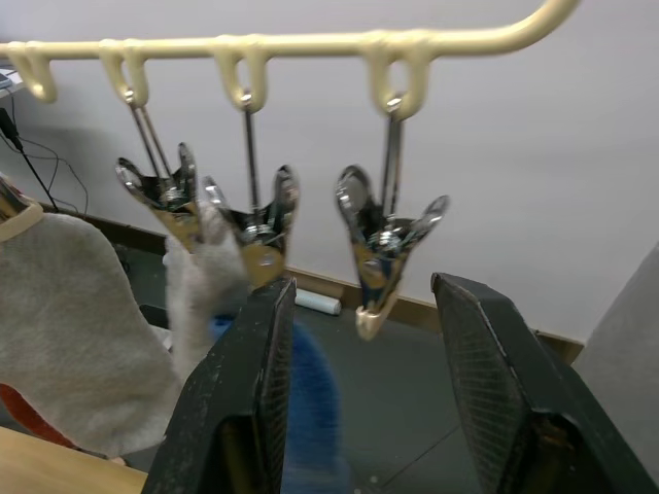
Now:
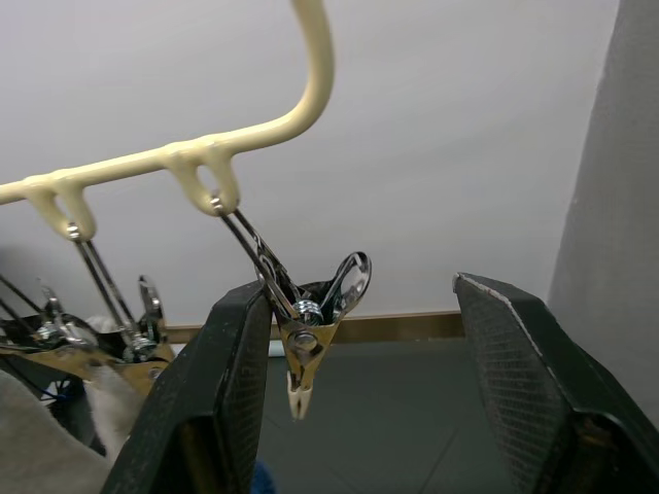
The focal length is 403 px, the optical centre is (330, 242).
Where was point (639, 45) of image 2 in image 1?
out of view
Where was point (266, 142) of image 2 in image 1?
moved
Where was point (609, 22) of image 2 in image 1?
out of view
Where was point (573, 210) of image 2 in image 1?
[649, 257]
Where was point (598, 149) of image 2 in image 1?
out of view
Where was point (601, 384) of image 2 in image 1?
on the gripper
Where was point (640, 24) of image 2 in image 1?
out of view
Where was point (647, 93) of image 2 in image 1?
out of view
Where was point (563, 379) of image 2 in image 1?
on the gripper
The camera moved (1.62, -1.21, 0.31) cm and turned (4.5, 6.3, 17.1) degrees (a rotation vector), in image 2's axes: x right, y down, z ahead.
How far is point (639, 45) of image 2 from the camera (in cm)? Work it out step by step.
Match in image 1: out of view, so can't triangulate
Depth by eye: about 60.7 cm
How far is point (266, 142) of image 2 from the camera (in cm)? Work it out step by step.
Match in image 1: it moved, so can't triangulate
Depth by eye: about 11.1 cm
